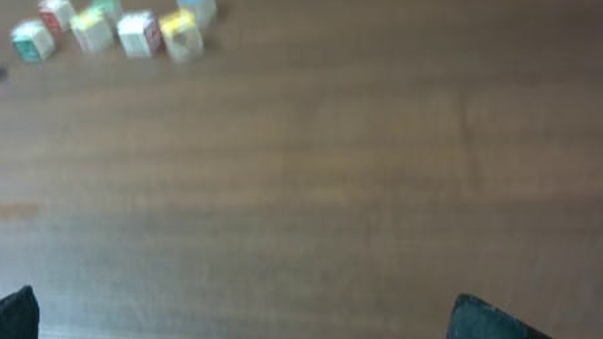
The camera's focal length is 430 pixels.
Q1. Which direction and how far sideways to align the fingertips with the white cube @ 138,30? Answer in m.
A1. Left 0.108 m

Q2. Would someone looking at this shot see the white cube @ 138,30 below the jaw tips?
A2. No

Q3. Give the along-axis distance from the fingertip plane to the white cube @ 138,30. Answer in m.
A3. ~0.365 m

